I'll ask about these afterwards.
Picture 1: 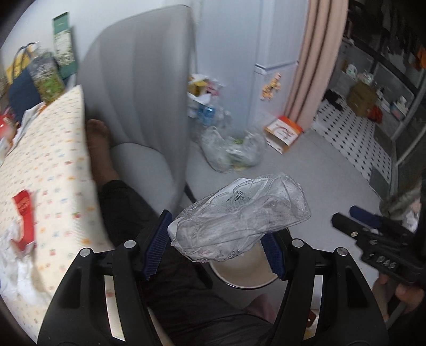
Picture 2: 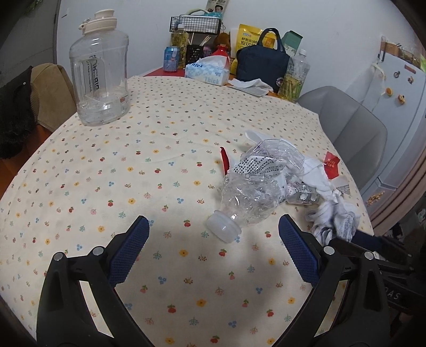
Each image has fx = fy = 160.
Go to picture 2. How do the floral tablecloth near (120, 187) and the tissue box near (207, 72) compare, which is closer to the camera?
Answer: the floral tablecloth
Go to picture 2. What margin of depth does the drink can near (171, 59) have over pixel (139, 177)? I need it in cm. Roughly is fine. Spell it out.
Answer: thirty-five centimetres
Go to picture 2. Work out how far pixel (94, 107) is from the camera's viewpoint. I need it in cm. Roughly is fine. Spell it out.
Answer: twenty-three centimetres
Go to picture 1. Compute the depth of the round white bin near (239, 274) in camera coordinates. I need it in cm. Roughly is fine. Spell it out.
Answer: fifty-two centimetres
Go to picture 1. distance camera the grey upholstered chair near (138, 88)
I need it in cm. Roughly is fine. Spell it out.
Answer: forty centimetres
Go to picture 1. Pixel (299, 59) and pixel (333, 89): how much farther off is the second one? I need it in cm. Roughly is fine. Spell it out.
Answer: one hundred three centimetres
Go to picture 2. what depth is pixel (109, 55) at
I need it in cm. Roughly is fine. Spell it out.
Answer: eighteen centimetres
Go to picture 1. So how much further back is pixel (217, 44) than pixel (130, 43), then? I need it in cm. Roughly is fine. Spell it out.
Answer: forty centimetres
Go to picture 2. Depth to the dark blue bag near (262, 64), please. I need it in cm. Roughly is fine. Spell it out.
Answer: fifty-three centimetres
